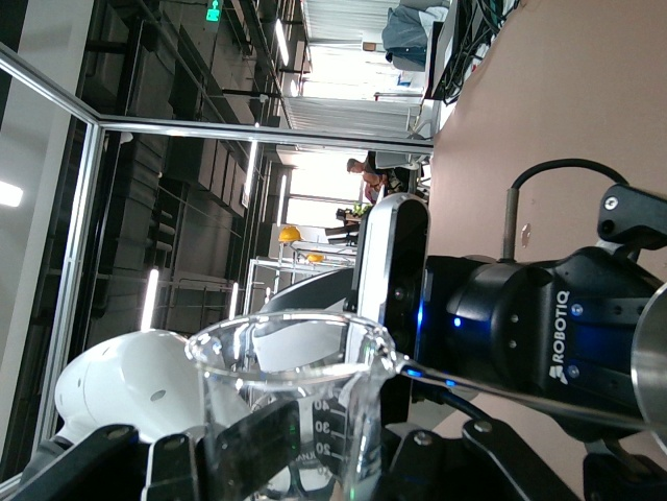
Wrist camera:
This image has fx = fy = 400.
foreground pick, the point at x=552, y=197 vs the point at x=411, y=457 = point at x=411, y=457
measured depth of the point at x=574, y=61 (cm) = 48
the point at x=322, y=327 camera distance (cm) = 13
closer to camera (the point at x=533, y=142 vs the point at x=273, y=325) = point at x=273, y=325
